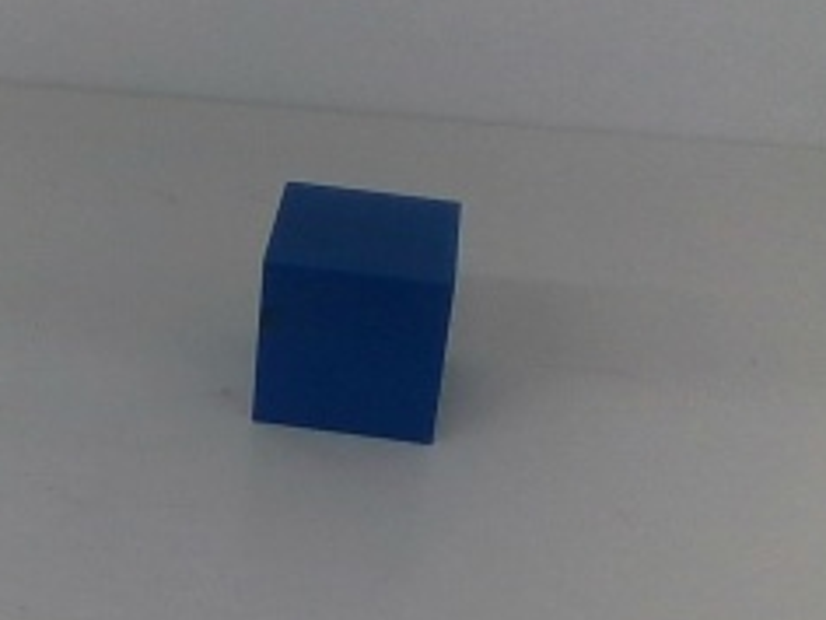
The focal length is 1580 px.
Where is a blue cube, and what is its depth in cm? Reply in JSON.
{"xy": [362, 257], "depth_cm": 42.3}
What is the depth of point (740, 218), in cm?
58.4
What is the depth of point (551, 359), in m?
0.485
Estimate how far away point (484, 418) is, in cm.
45.2
